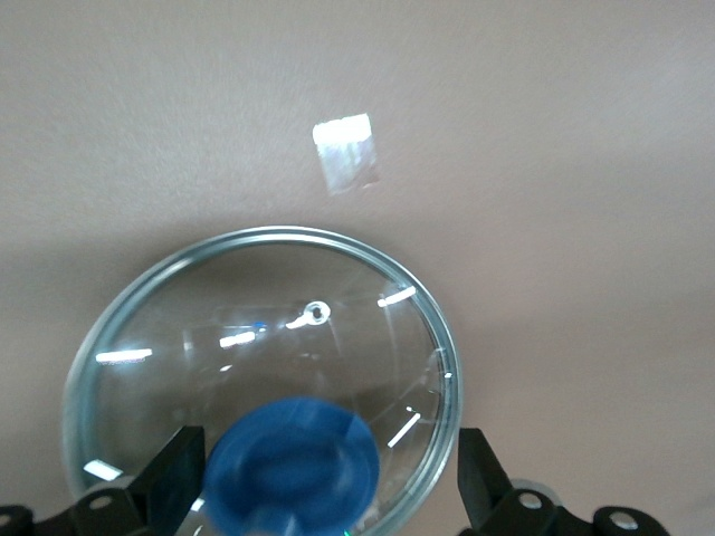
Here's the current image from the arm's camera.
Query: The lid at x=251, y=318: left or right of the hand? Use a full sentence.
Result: To reach the lid at x=251, y=318, the hand has to go left.
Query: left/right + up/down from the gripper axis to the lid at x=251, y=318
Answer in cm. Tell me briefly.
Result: Move the gripper 3.7 centimetres left and 4.0 centimetres up.
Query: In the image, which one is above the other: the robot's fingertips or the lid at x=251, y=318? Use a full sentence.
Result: The lid at x=251, y=318 appears above the robot's fingertips in the image.
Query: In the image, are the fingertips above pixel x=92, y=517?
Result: Yes.
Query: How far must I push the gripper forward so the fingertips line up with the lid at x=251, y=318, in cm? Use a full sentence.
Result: The approach depth from the fingertips to the lid at x=251, y=318 is about 2.6 centimetres.
